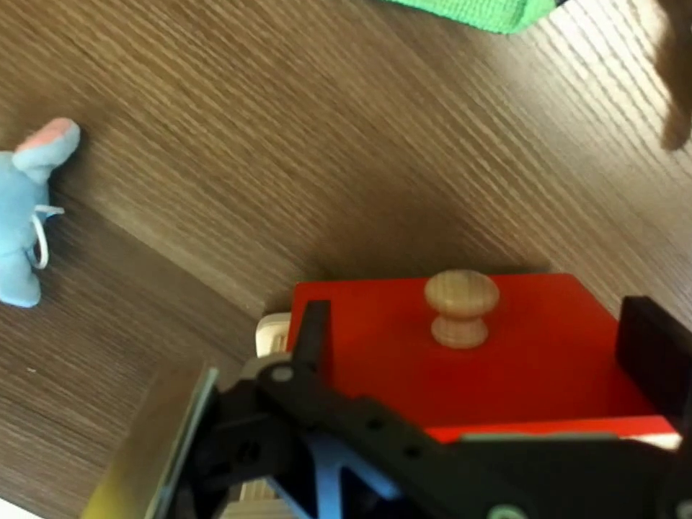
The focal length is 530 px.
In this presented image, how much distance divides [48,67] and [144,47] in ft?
0.116

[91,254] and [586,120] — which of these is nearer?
[586,120]

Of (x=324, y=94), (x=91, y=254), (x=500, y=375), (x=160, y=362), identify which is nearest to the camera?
(x=500, y=375)

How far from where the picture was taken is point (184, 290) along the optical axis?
23.2 cm

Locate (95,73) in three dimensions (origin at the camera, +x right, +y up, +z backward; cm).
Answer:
(-9.0, 6.7, -19.9)

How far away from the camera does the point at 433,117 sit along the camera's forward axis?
0.200 m

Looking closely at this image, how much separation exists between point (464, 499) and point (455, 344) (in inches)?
3.96

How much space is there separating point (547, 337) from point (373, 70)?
0.374 feet

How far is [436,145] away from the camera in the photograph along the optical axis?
0.671 feet

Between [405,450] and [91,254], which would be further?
[91,254]

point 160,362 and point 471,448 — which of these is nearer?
point 471,448

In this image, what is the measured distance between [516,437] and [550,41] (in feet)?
0.502

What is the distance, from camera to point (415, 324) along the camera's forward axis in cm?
18.6

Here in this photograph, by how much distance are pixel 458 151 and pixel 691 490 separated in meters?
0.155

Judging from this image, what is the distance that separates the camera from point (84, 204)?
0.218 meters

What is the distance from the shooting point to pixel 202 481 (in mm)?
107

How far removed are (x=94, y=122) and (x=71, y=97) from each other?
0.011 metres

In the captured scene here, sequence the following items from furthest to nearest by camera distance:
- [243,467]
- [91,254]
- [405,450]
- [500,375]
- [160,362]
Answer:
[160,362] → [91,254] → [500,375] → [243,467] → [405,450]

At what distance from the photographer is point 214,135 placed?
206 millimetres

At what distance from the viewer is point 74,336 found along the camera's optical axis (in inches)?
9.55

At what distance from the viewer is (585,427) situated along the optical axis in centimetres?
13.4

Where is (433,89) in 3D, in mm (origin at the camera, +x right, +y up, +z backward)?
(33, 64, -197)

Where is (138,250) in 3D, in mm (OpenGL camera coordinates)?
(-85, 4, -226)
